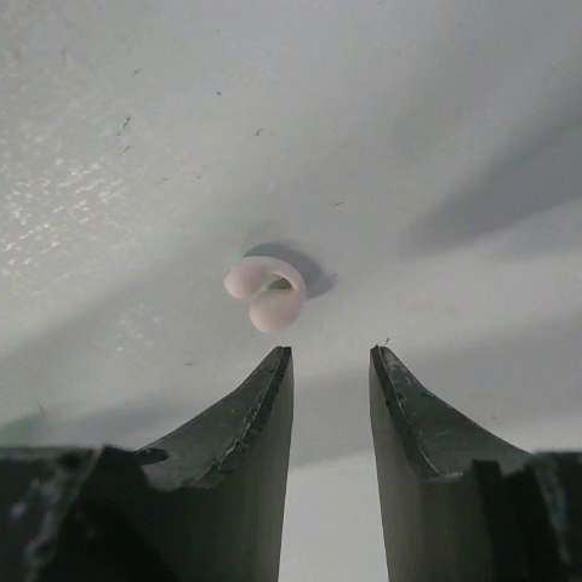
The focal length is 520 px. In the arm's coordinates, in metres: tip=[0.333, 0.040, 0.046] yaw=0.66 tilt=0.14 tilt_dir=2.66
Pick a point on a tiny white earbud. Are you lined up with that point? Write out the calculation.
Tiny white earbud: pixel (255, 275)
Spot straight below the gripper: (337, 275)
Offset right in the picture ≈ -0.028 m
Offset up in the picture ≈ 0.000 m
Picture right, in the arm's axes = (cos(yaw), sin(yaw)) = (cos(0.66), sin(0.66)) = (0.790, 0.613)
Picture up, in the arm's axes = (-sin(yaw), cos(yaw)) = (-0.613, 0.790)
Move = offset right · picture right + offset up · picture up = -0.028 · (0.790, 0.613) + 0.000 · (-0.613, 0.790) = (-0.022, -0.017) m
Target = tip + move = (0.333, 0.040) + (-0.022, -0.017) = (0.311, 0.023) m
Distance to move = √((-0.022)² + (-0.017)²) = 0.028 m
Lined up (within 0.02 m)? 0.028 ≥ 0.02, so no
